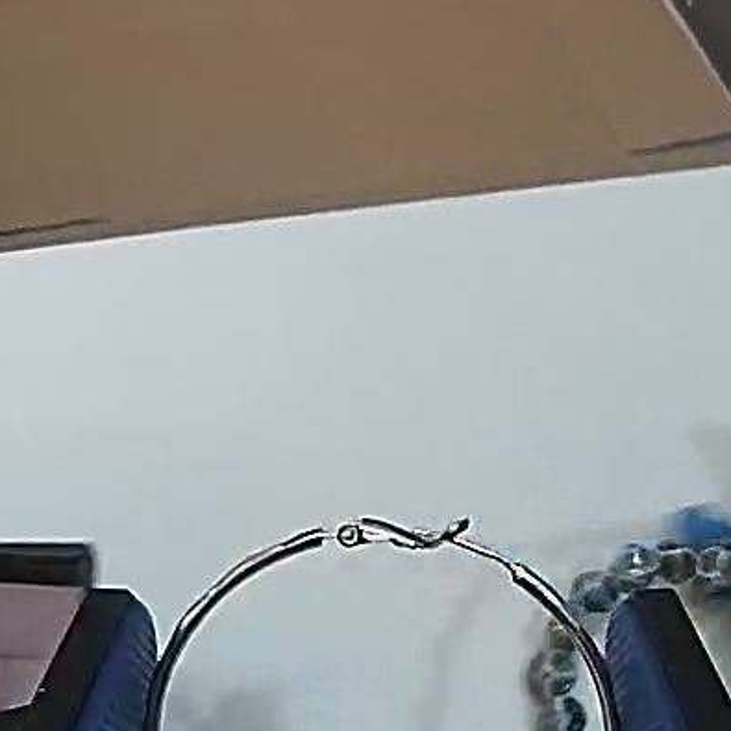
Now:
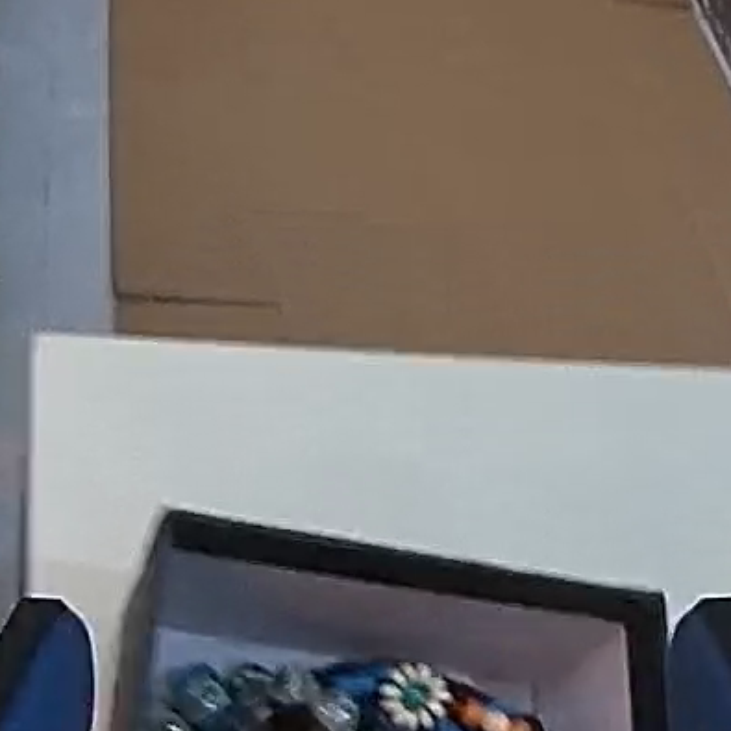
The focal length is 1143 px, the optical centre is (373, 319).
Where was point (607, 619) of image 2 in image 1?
[33, 586]
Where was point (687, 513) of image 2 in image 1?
[323, 401]
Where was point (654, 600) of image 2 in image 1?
[78, 557]
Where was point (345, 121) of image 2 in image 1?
[168, 14]
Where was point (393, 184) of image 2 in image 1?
[226, 69]
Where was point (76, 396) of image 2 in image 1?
out of view
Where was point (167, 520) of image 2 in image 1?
out of view
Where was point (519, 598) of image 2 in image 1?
out of view
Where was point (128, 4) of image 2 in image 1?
out of view
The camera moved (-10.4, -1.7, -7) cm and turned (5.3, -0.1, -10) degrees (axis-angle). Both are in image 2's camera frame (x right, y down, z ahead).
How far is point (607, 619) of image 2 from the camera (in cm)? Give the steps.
Match in image 1: (33, 586)
Lens distortion: too large to triangulate
Depth by eye ≈ 22.3 cm
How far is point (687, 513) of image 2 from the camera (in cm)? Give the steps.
Match in image 1: (323, 401)
Lens distortion: too large to triangulate
Depth by eye ≈ 31.1 cm
